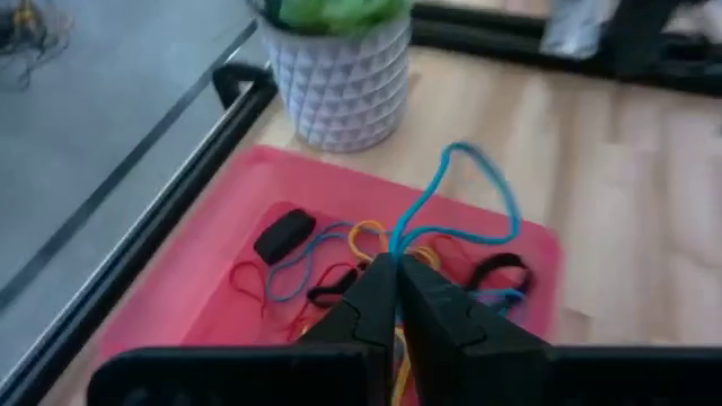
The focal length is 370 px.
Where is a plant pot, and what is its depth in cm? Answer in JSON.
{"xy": [340, 73], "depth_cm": 28.4}
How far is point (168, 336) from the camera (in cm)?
28.0
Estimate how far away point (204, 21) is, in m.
1.752
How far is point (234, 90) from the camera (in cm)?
43.3
